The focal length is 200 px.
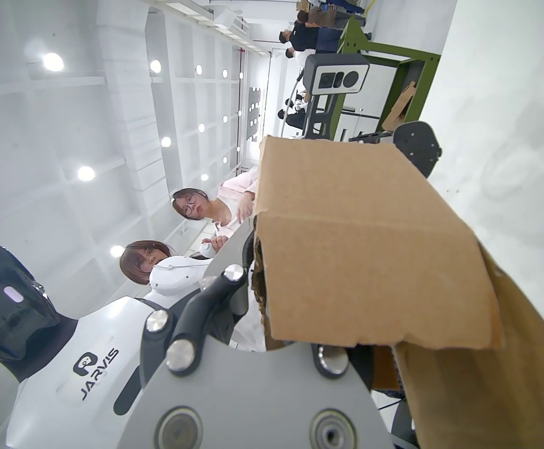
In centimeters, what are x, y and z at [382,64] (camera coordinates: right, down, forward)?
(61.3, -78.7, 99.4)

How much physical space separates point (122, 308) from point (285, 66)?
7447 millimetres

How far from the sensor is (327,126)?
289 mm

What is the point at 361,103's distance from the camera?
139.4 cm

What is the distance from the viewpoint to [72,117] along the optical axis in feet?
10.050

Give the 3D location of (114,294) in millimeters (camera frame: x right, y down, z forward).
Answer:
(-2991, 1546, 3933)

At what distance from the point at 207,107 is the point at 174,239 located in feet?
12.288

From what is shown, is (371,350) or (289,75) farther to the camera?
(289,75)

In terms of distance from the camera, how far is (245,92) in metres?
6.704

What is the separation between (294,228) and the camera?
6.9 cm

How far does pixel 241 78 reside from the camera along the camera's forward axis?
661.7cm

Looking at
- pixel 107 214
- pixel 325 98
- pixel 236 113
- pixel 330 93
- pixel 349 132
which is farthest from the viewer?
pixel 236 113

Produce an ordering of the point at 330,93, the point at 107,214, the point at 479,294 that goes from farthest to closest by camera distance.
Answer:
the point at 107,214, the point at 330,93, the point at 479,294

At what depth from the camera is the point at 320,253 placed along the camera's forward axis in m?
0.065

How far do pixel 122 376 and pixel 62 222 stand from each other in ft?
13.499

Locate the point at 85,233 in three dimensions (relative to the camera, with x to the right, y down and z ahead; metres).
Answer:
(-3.122, 0.303, 3.434)

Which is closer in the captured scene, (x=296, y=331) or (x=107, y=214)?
(x=296, y=331)

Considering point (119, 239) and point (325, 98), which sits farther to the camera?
point (119, 239)

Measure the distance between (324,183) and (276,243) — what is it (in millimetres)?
39

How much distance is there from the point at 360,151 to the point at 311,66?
158 mm

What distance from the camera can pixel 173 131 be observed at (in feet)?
15.005

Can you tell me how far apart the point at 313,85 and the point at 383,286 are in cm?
23.3

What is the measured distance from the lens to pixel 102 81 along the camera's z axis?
10.999ft
